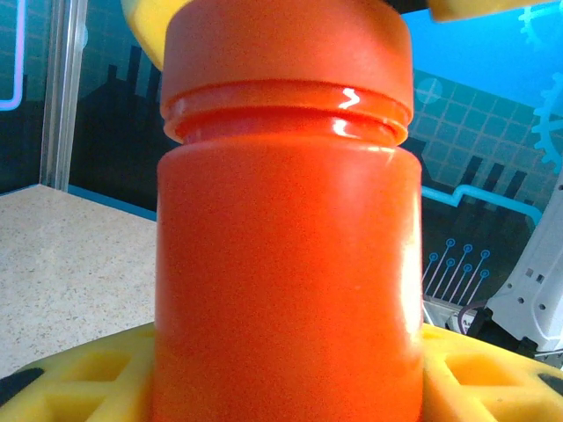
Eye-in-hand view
Input: depth check: the bottle at (286, 265) vs point (447, 206), which is farther
Output: point (447, 206)
Input: From where this photo was taken, how far away is point (129, 331) (mm)?
Output: 76
Input: Estimate the distance between the camera and point (177, 48). Use mm.
Output: 57
Input: Can you tell me whether point (351, 323) or point (93, 70) is closer to the camera?
Output: point (351, 323)
Input: Not the pixel distance, the real one: how far is point (93, 70) from point (213, 163) (mm)?
Output: 733
Input: How far do you reckon point (351, 323) is from point (129, 331) (mm)?
Output: 52
Input: Does the gap between the lens and point (419, 35) exceed 1000 mm? Return a boolean.
Output: false
